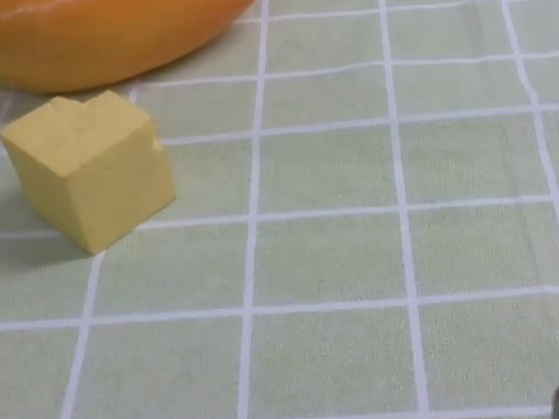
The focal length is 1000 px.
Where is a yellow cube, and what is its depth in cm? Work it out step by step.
Position in the image: (84, 146)
Endpoints: (54, 98), (131, 230)
Span in the image = sqrt((131 - 54)^2 + (230 - 98)^2) = 153 px
True span: about 5.0 cm
Distance from the camera = focal length * true span / span in the image = 1000 * 5.0 / 153 = 32.7 cm
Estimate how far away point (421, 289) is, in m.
0.297
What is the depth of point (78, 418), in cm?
27.5
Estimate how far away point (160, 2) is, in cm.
36.6
